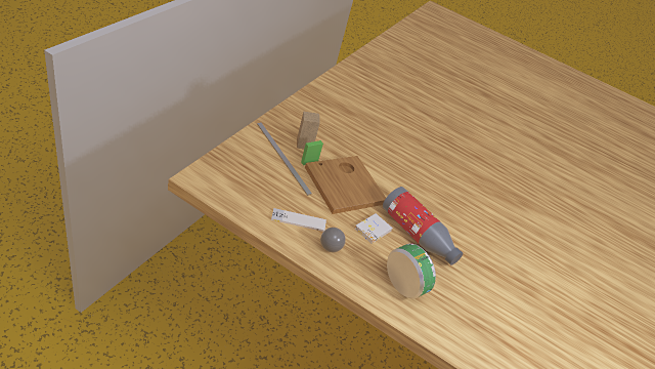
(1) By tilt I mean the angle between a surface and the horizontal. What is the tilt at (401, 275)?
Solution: ~90°.
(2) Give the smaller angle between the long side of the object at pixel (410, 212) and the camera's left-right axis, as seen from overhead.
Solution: ~51°.
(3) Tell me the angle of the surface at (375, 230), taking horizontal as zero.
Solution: ~1°.
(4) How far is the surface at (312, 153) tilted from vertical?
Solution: ~0°.
